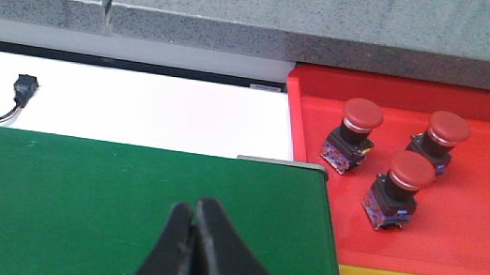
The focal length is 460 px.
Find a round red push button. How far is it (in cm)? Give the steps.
Pixel: (361, 113)
Opposite edges: (344, 114), (381, 114)
Span in pixels = 381 - 344 = 37 px
Real span ≈ 3.4 cm
Distance = focal length * real span / span in pixels = 460 * 3.4 / 37 = 42.3 cm
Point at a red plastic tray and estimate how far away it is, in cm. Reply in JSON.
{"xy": [448, 239], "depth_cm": 43.5}
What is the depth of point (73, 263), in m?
0.31
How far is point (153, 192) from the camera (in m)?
0.36
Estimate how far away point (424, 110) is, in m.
0.56
